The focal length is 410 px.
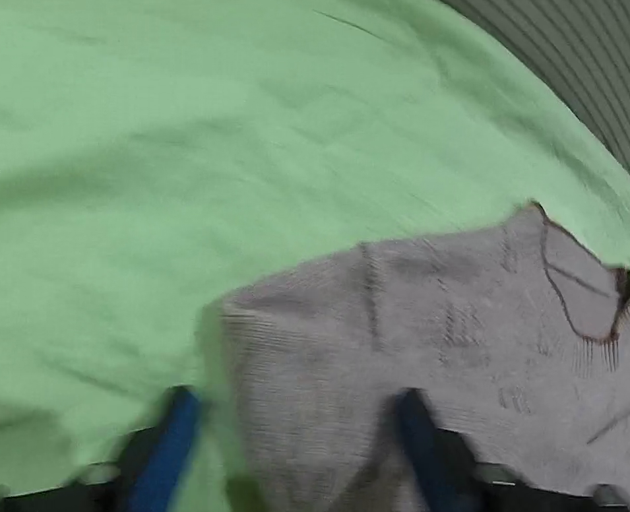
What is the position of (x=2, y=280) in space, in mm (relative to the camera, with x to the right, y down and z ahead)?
(-81, 5, 83)

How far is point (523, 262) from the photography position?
0.18m

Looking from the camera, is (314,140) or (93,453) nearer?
(93,453)

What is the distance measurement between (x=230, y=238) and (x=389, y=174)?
0.222ft

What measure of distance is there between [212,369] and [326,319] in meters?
0.04

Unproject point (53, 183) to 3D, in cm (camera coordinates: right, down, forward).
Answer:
(-7.2, -2.2, 9.6)

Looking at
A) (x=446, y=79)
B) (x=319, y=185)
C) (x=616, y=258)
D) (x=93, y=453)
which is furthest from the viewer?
(x=616, y=258)

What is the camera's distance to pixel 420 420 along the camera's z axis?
0.322 feet

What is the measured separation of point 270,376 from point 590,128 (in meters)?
0.26

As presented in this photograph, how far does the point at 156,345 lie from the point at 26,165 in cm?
6.4

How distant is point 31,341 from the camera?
0.08 meters

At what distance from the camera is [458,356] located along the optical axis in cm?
14.4

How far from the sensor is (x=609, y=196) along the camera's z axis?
0.758 ft

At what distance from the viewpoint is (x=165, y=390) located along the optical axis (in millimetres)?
96

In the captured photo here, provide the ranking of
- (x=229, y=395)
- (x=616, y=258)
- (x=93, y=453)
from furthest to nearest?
1. (x=616, y=258)
2. (x=229, y=395)
3. (x=93, y=453)

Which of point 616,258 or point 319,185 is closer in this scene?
point 319,185

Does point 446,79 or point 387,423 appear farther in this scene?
point 446,79

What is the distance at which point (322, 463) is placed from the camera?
0.340ft

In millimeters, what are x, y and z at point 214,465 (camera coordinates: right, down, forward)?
(-27, 56, 97)

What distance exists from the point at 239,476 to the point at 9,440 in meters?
0.06

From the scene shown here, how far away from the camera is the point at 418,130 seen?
0.16 metres

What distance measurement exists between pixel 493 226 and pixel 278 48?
11.7 cm

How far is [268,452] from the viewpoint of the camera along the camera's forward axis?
3.99 inches
